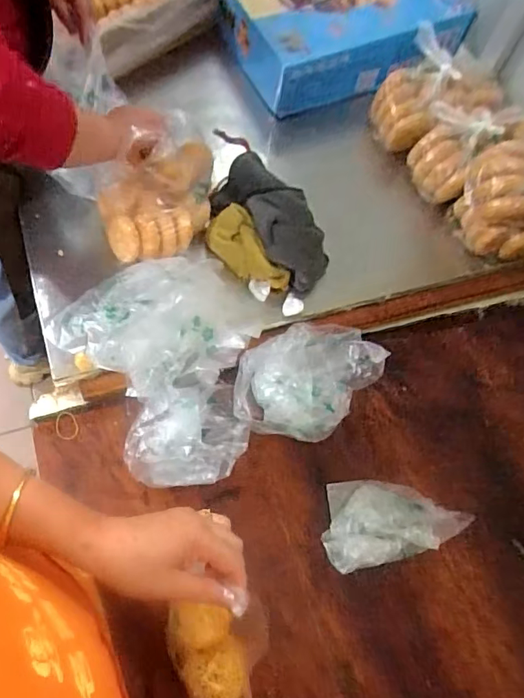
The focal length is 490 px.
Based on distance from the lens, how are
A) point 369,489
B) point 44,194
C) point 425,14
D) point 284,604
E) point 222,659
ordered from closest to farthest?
point 222,659 → point 284,604 → point 369,489 → point 44,194 → point 425,14

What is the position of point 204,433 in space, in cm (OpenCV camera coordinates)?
(-8.5, 12.4, 66.8)

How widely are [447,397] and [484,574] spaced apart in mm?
249

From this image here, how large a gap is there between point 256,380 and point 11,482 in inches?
15.89

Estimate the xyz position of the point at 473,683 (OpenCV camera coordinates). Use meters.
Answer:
(0.246, 0.402, 0.579)

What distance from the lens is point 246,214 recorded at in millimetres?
809

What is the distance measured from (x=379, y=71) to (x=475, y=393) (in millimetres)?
556

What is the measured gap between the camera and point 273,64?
37.21 inches

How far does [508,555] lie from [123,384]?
55.5cm

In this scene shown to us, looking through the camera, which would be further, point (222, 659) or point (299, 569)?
point (299, 569)

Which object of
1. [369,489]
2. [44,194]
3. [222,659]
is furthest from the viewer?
[44,194]

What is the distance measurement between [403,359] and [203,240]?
14.27 inches

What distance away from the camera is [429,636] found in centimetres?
60.2

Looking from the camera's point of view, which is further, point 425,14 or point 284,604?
point 425,14

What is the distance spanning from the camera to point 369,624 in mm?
603

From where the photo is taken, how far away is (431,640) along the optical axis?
23.64 inches

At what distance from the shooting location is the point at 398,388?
0.776 m

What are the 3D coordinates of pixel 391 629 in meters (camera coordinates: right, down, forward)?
(0.158, 0.356, 0.603)

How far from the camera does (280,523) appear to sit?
0.651m

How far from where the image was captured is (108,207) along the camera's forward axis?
0.769 m

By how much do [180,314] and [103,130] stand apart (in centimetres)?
25.6

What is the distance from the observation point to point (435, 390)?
2.574 feet

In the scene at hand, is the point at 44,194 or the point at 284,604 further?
the point at 44,194
